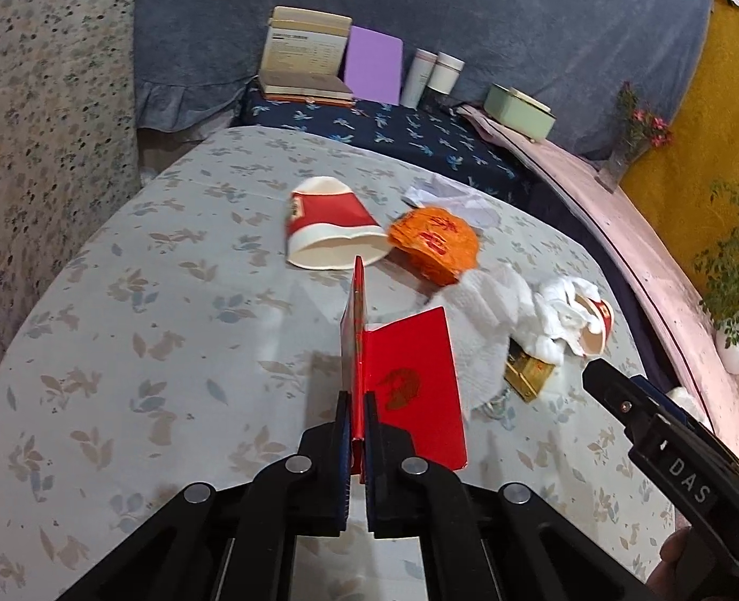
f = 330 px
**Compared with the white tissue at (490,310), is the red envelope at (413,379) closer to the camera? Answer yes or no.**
yes

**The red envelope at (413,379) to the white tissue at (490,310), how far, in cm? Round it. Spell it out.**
twelve centimetres

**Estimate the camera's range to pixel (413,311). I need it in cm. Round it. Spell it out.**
twenty-seven centimetres

